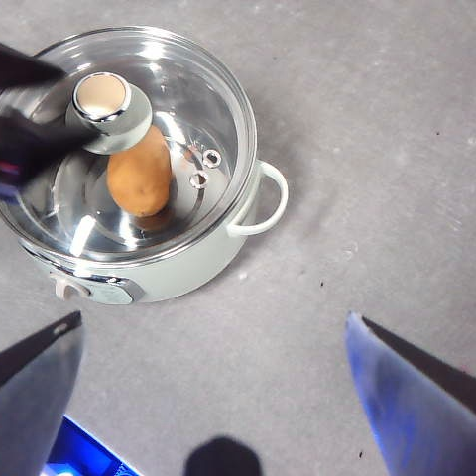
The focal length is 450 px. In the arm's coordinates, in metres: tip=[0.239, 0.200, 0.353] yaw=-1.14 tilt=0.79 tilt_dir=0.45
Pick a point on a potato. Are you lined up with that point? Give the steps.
Potato: pixel (140, 174)
Where the gripper would land if lowered vertically: (218, 403)
Gap right in the image ~ -0.075 m
Gap up in the image ~ 0.195 m
Image right, in the arm's axes = (cos(yaw), sin(yaw)) = (cos(-1.14), sin(-1.14)) = (0.418, -0.909)
Image up, in the arm's axes = (-sin(yaw), cos(yaw)) = (0.909, 0.418)
Move = gap right * image right + gap up * image up = -0.075 * (0.418, -0.909) + 0.195 * (0.909, 0.418) = (0.146, 0.150) m
Goal = tip + move = (0.239, 0.200) + (0.146, 0.150) = (0.385, 0.350) m
Distance to move = sqrt(0.146**2 + 0.150**2) = 0.209 m
Lined up (within 0.02 m)? 0.209 >= 0.02, so no
